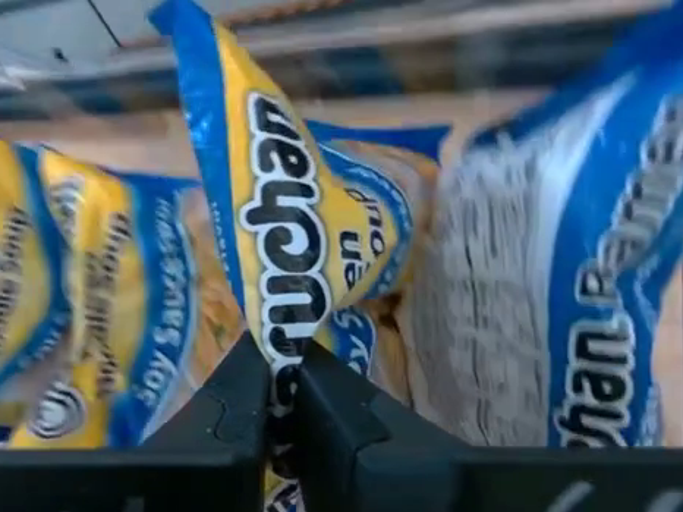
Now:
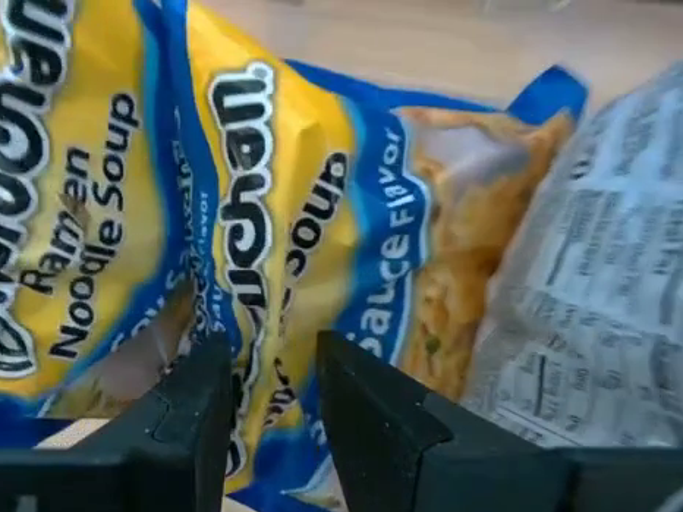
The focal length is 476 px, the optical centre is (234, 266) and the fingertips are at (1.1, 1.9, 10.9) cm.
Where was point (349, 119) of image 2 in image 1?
[129, 196]
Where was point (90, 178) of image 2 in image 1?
out of view
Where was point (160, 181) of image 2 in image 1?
[46, 256]
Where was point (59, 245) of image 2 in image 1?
out of view
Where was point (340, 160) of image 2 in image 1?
[123, 219]
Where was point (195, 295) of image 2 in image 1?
[78, 327]
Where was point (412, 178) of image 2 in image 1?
[179, 224]
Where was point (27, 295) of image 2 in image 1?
out of view
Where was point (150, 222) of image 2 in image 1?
[40, 281]
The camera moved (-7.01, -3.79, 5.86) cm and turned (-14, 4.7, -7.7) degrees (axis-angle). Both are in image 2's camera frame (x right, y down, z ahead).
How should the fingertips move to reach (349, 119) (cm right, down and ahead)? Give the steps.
Match in image 1: (129, 196)
Lens distortion: small
With the camera's turn undone = (129, 196) rotated by (14, -4.7, 7.7) degrees = (97, 49)
Shift in x = 97 - 349 = -252 px
Pixels from centre = 97 - 234 = -137 px
Depth = (focal length * move right - pixels from centre * move ahead) / shift = (476 * (-7.01) - (-137) * 5.86) / (-252) = (-3336.76 - (-802.82)) / (-252) = -2533.94 / (-252) = 10.1 cm
Right of the camera = (x - centre x) * depth / focal length = (349 - 234) * 10.1 / 476 = 2.4 cm
Down from the camera = (y - centre y) * depth / focal length = (119 - 266) * 10.1 / 476 = -3.1 cm
Offset = (right, down, depth) - fingertips = (2.4, -3.1, 10.1) - (1.1, 1.9, 10.9) = (1.3, -5.0, -0.8) cm
If I closed now, would that point be between the fingertips? no
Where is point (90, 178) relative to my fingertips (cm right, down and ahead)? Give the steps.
Match in image 1: out of view, so can't triangulate
Depth by eye ≈ 10.2 cm
Right of the camera = (x - centre x) * depth / focal length = (90 - 234) * 10.2 / 476 = -3.1 cm
Down from the camera = (y - centre y) * depth / focal length = (178 - 266) * 10.2 / 476 = -1.9 cm
Offset = (right, down, depth) - fingertips = (-3.1, -1.9, 10.2) - (1.1, 1.9, 10.9) = (-4.2, -3.8, -0.7) cm
If I closed now, would that point be between the fingertips? no
